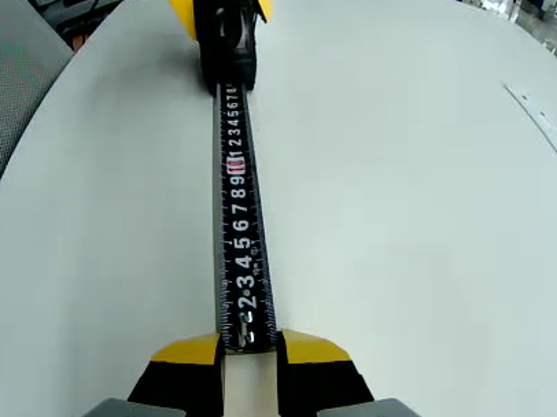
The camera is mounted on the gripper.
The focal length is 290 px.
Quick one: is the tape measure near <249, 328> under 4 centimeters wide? Yes
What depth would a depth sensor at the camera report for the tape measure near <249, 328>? 11.2 centimeters
